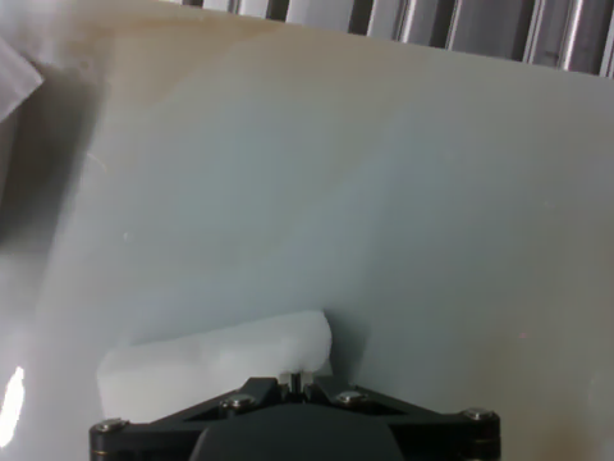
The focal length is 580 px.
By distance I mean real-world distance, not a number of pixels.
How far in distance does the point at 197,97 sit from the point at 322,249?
0.307 feet

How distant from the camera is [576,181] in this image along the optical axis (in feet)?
0.932

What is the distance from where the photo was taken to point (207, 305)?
0.278 metres

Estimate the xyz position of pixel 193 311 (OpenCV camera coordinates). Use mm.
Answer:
(-55, 39, 278)

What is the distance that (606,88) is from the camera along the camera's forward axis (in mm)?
283

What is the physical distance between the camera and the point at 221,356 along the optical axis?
0.260m

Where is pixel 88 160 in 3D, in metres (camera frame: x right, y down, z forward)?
(-0.103, -0.033, 0.273)

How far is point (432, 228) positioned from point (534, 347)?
0.253ft

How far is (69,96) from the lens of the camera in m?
0.271

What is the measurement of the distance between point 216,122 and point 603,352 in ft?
0.723

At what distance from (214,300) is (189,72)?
0.358ft

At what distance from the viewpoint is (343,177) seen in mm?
279

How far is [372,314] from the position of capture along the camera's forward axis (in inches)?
11.11

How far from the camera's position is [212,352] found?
26.2 centimetres

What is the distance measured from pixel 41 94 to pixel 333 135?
13.8 cm

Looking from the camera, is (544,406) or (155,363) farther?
(544,406)

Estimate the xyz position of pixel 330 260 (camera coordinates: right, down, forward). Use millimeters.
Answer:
(12, 15, 280)

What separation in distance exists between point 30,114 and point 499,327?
0.246 meters

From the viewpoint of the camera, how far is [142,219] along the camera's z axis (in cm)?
27.5
